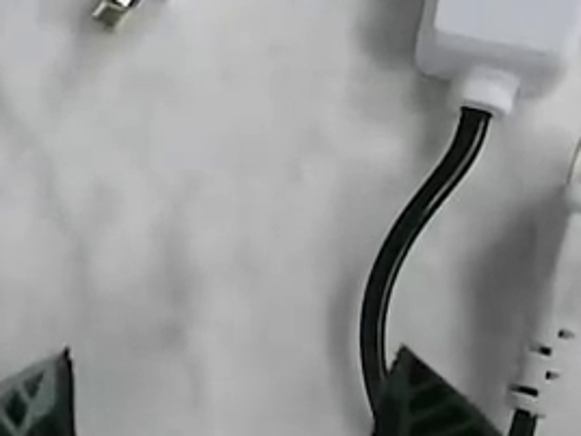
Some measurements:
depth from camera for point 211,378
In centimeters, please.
around 16.4 cm
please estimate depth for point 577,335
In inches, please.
around 6.1 in
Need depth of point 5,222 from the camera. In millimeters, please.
around 168 mm
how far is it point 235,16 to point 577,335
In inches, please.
around 3.0 in
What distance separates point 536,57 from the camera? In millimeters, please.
around 163 mm
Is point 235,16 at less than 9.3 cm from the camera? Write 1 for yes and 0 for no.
0
